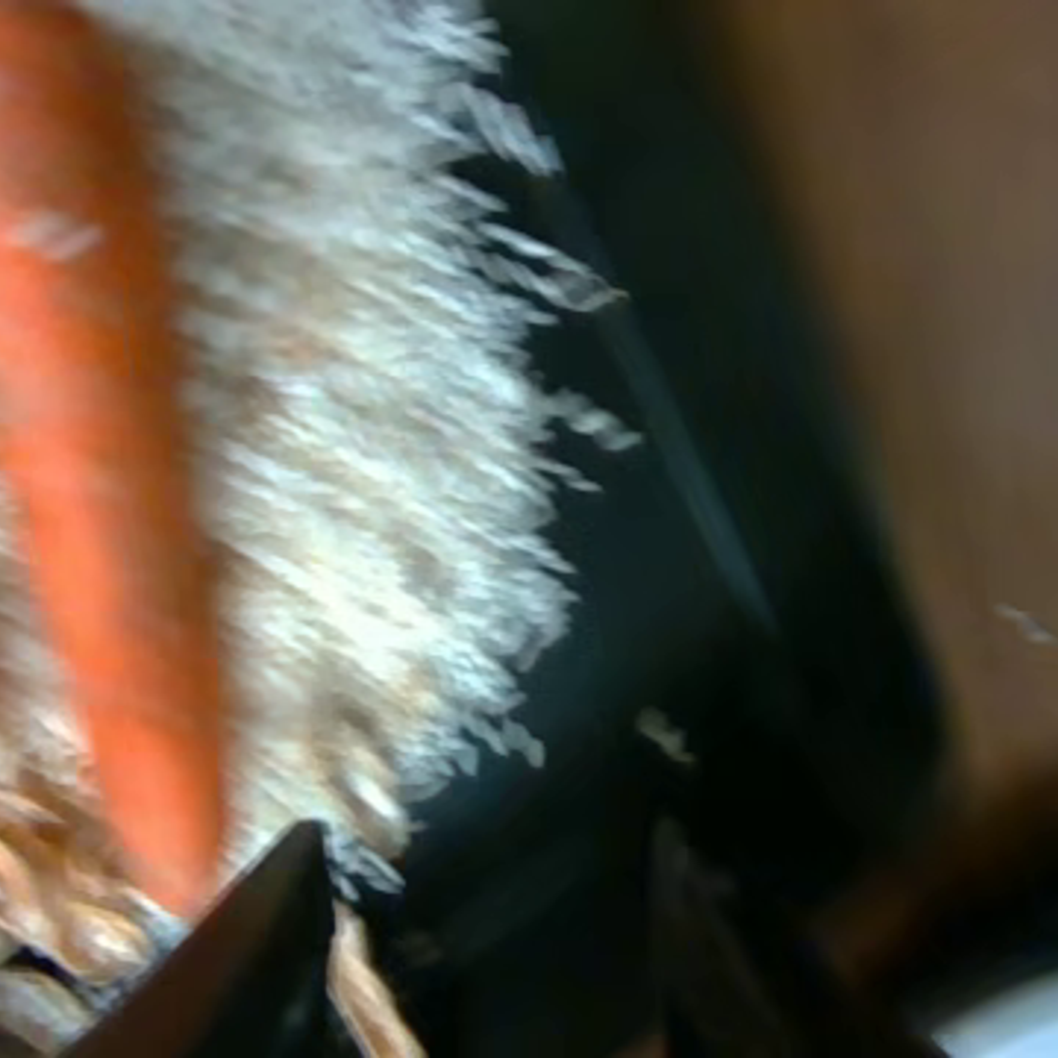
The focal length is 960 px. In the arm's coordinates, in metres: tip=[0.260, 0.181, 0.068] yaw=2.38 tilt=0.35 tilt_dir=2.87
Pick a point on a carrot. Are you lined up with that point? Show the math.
Carrot: pixel (7, 92)
Spot straight below the gripper: (365, 614)
Gap right in the picture ≈ -0.041 m
Gap up in the picture ≈ 0.075 m
Picture right, in the arm's axes = (cos(yaw), sin(yaw)) = (cos(2.38), sin(2.38)) = (-0.724, 0.690)
Picture up, in the arm's axes = (-sin(yaw), cos(yaw)) = (-0.690, -0.724)
Move = gap right · picture right + gap up · picture up = -0.041 · (-0.724, 0.690) + 0.075 · (-0.690, -0.724) = (-0.022, -0.083) m
Goal = tip + move = (0.260, 0.181) + (-0.022, -0.083) = (0.238, 0.098) m
Distance to move = √((-0.022)² + (-0.083)²) = 0.086 m
Lined up (within 0.02 m)? 0.086 ≥ 0.02, so no
